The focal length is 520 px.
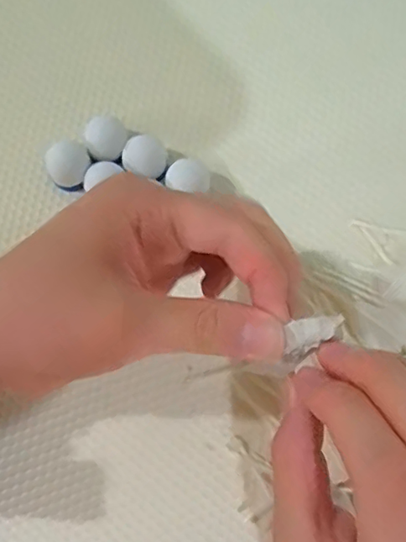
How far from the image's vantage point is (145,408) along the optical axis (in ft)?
0.93

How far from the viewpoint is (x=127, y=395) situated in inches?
11.35

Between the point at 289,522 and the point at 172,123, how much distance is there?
24.3 centimetres

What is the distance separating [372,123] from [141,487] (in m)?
0.26

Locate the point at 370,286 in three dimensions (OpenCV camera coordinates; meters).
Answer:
(0.096, 0.009, 0.302)

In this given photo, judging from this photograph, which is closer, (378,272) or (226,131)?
(378,272)

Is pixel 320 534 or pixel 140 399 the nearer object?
pixel 320 534

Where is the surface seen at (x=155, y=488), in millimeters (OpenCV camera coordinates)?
(-26, 117, 271)

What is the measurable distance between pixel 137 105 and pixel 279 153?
0.09 meters

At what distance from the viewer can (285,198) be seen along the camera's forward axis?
0.32 meters

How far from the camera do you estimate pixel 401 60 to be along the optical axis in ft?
1.16

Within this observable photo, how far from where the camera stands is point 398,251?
0.31 meters

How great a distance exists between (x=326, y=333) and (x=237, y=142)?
0.18 m

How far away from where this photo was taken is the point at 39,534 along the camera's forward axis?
0.860 ft

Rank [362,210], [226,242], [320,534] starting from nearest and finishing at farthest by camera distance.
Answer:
[320,534] → [226,242] → [362,210]

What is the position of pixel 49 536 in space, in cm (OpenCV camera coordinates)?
(-8.2, 14.1, 26.2)

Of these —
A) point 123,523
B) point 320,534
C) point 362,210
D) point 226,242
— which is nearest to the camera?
point 320,534

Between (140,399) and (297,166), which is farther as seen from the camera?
(297,166)

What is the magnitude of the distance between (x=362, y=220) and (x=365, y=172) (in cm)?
3.2

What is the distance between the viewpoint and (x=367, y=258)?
1.020 ft

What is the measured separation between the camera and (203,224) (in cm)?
20.6

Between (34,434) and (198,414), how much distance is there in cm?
9.2

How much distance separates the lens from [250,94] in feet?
1.15
